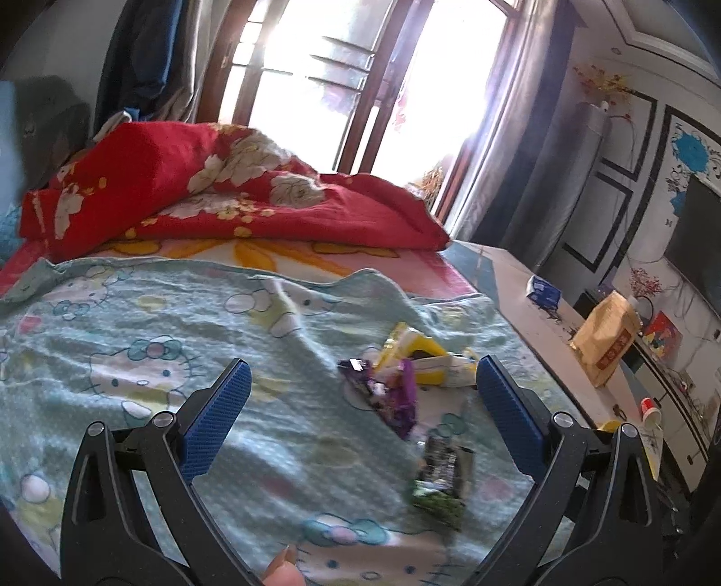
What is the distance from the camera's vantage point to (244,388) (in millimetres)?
97

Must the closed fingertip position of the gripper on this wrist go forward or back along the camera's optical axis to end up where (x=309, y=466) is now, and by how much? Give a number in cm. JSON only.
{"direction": "forward", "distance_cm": 2.9}

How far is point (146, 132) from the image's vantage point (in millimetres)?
270

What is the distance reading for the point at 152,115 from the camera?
65.0 centimetres

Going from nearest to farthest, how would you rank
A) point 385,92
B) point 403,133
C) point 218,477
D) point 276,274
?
1. point 218,477
2. point 276,274
3. point 385,92
4. point 403,133

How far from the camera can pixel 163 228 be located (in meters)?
0.313

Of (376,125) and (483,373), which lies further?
(376,125)

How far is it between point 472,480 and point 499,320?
29.5cm

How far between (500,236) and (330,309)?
81.16 inches

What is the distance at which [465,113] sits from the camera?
1.808 meters

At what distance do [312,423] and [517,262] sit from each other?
1.443 meters

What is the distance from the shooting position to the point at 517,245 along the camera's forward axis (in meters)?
2.086

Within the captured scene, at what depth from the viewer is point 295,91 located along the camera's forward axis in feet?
3.892

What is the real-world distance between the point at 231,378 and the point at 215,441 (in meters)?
0.024

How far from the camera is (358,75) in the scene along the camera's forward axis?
1222 mm

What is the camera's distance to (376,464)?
175 millimetres

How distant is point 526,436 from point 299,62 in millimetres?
1637

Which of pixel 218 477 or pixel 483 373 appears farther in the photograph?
pixel 218 477

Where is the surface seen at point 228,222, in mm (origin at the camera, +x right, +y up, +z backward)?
(-188, 92, -355)

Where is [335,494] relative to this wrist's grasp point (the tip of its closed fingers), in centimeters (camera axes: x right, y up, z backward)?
(-1.6, -10.3, -1.7)

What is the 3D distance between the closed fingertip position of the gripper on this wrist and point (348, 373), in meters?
0.095

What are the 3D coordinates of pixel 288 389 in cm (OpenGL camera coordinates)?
(-5.8, -8.1, -20.7)

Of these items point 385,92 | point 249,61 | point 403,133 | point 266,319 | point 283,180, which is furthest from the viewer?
point 403,133

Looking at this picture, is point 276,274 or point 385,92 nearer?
point 276,274

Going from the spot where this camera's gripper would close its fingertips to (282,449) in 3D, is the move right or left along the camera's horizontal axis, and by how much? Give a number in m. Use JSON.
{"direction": "left", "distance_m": 0.054}

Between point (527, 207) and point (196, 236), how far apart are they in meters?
2.292

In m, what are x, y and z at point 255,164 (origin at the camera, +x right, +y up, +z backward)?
(-0.199, 0.234, -0.464)
